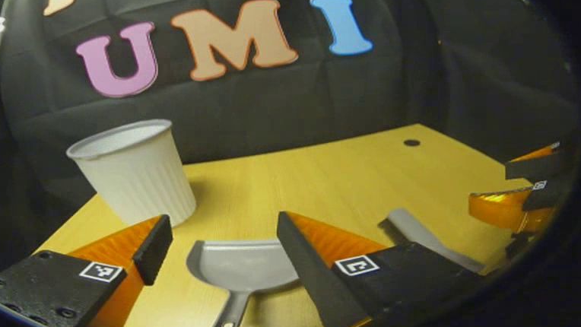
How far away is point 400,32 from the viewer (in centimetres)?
62.6

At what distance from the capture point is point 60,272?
0.05 metres

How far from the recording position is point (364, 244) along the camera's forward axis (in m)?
0.11

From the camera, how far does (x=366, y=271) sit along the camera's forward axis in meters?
0.08

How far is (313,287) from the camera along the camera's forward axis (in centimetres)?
9.5

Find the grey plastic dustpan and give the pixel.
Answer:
[243, 268]

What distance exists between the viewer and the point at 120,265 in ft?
0.24

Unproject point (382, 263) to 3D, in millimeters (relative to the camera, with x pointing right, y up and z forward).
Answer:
(39, -45, 85)

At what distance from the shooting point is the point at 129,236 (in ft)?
0.33

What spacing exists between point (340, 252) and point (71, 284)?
0.11 m

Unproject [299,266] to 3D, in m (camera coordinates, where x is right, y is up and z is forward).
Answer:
(0.008, -0.060, 0.117)

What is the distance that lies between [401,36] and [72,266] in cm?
88.4

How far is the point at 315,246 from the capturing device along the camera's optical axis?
110mm
